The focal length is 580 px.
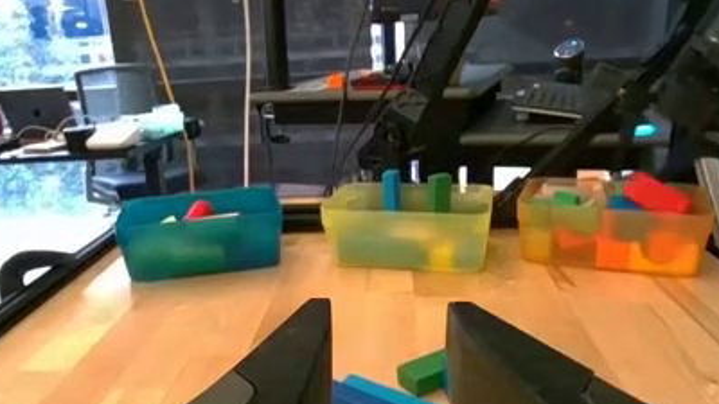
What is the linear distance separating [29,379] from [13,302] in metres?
0.143

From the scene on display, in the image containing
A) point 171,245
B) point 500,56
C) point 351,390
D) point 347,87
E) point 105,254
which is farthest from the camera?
point 500,56

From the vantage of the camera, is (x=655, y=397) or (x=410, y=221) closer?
(x=655, y=397)

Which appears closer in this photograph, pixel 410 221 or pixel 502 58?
pixel 410 221

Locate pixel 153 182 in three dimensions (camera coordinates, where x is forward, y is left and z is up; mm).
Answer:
(2375, 858, 81)

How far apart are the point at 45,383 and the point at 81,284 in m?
0.209

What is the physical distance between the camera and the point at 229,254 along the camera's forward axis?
64.3 cm

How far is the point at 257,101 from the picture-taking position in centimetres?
120.8

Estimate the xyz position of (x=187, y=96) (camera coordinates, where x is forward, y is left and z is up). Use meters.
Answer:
(3.235, 0.966, 0.591)

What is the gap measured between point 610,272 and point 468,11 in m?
0.322

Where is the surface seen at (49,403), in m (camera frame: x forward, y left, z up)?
(0.413, 0.232, -0.151)

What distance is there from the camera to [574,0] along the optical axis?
10.037 ft

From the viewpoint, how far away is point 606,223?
606 mm

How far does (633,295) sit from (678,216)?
3.49 inches

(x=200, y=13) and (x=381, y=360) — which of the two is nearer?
(x=381, y=360)

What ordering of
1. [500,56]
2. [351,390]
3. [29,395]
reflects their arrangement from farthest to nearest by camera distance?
1. [500,56]
2. [29,395]
3. [351,390]

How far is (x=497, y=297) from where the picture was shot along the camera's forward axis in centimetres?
56.8

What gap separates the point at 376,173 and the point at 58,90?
2.080m

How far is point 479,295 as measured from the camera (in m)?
0.574

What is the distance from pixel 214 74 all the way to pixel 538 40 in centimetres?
172.6

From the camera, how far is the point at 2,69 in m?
3.207

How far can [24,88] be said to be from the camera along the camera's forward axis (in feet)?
7.780

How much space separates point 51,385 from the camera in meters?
0.434
